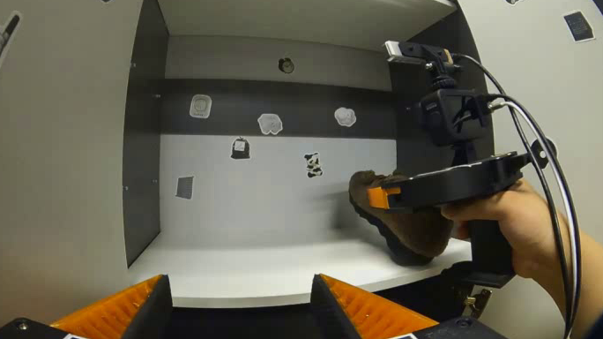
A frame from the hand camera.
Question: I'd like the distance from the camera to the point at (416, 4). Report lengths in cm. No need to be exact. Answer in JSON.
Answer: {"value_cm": 39}

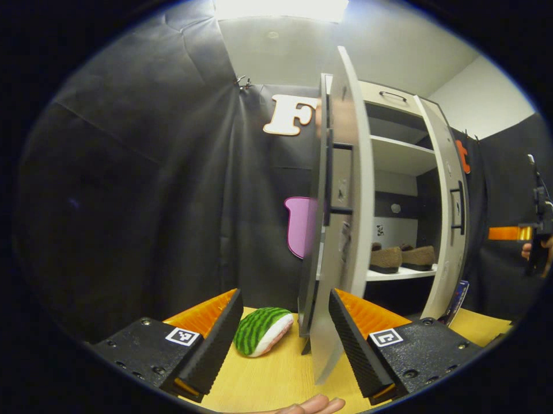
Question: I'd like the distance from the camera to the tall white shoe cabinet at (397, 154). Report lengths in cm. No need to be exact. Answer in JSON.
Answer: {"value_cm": 54}

